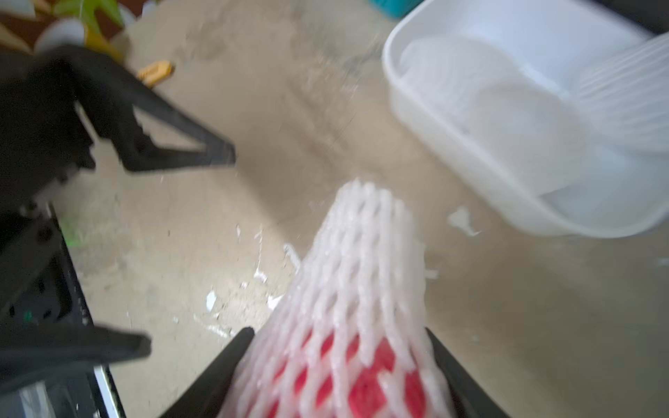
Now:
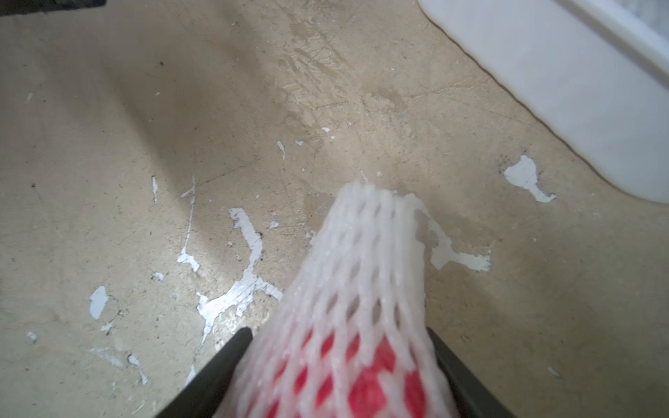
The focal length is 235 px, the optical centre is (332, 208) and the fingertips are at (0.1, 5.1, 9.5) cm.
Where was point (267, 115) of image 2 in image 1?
[302, 185]
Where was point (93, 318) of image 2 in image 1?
[208, 309]
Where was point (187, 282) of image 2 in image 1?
[260, 288]
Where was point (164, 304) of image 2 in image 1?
[248, 301]
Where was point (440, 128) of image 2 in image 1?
[408, 190]
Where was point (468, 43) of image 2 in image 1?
[421, 139]
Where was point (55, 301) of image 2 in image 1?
[187, 300]
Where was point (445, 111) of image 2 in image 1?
[410, 179]
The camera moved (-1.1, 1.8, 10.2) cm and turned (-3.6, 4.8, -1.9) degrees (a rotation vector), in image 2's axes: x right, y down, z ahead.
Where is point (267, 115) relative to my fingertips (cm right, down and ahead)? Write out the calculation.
Same point in image 1: (302, 185)
Lens distortion: small
With the camera's turn undone = (302, 185) rotated by (3.6, -4.8, 1.9) degrees = (282, 168)
Shift in y = 168 - 115 = 53 px
Pixels from centre = 168 - 208 = -40 px
Depth = (focal length × move down - pixels from centre × move ahead) / shift = (235 × 1.8 - (-40) × 10.2) / 53 = (423 - (-408)) / 53 = 831 / 53 = 15.7 cm
Right of the camera ≈ -4.4 cm
Down from the camera ≈ -5.8 cm
From the fingertips = (right, down, depth) - fingertips = (-4.4, -5.8, 15.7) - (0.1, 5.1, 9.5) = (-4.5, -10.9, 6.2) cm
Would closing now pinch that exact spot? no
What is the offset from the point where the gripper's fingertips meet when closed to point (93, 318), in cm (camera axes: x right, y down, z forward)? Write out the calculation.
Same point in image 1: (208, 309)
Lens distortion: small
With the camera's turn undone = (208, 309) rotated by (3.6, -4.8, 1.9) degrees = (182, 292)
Shift in x = 182 - 93 = 89 px
Pixels from centre = 182 - 332 = -150 px
Depth = (focal length × move right - pixels from centre × move ahead) / shift = (235 × (-1.1) - (-150) × 10.2) / 89 = (-258.5 - (-1530)) / 89 = 1271.5 / 89 = 14.3 cm
Right of the camera ≈ -14.6 cm
Down from the camera ≈ 6.2 cm
From the fingertips = (right, down, depth) - fingertips = (-14.6, 6.2, 14.3) - (0.1, 5.1, 9.5) = (-14.7, 1.1, 4.8) cm
Would closing now pinch that exact spot? no
